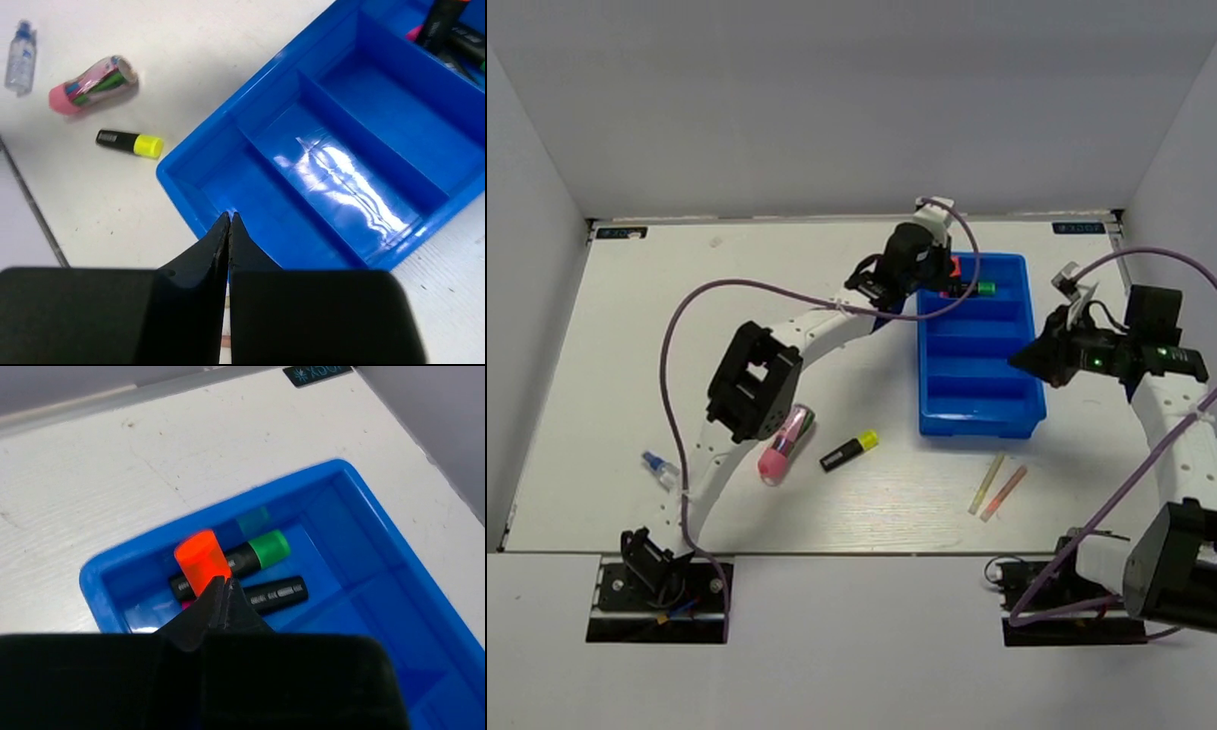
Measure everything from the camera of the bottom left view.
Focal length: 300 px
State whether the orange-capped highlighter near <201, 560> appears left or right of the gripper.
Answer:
left
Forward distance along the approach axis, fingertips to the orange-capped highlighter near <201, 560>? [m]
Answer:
0.016 metres
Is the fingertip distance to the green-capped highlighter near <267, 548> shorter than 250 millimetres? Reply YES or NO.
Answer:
YES
